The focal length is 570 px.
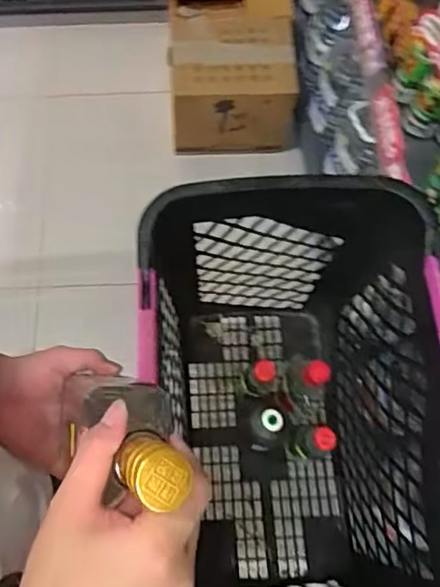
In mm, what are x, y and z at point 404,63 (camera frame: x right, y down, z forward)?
(314, -399, 969)

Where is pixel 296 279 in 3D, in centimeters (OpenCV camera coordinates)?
(12.6, -2.9, 98.8)

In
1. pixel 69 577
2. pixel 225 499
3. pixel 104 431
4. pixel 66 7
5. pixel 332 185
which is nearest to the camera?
pixel 69 577

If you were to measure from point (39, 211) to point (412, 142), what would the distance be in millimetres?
1544

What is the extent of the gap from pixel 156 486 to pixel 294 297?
78.9 centimetres

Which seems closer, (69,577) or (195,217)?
(69,577)

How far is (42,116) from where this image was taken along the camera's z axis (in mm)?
1814

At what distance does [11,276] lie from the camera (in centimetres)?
139.0

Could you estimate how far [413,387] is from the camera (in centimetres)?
78.5

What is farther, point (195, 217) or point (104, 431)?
point (195, 217)

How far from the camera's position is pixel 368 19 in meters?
1.097

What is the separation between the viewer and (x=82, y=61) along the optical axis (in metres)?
1.592

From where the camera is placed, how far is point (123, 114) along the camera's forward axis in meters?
1.678

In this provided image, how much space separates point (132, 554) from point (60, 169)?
1.899 m

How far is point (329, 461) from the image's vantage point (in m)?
1.048

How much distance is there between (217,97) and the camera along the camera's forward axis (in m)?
1.286

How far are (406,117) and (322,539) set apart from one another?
729 mm

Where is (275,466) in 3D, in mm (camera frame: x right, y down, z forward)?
(90, 289, 1032)

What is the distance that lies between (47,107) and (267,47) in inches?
32.55

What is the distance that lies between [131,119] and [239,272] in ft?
3.117

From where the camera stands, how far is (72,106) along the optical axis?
5.664 ft

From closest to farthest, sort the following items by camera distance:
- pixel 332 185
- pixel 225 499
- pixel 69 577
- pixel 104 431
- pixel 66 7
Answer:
pixel 69 577 → pixel 104 431 → pixel 332 185 → pixel 225 499 → pixel 66 7

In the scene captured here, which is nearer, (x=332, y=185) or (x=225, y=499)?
(x=332, y=185)
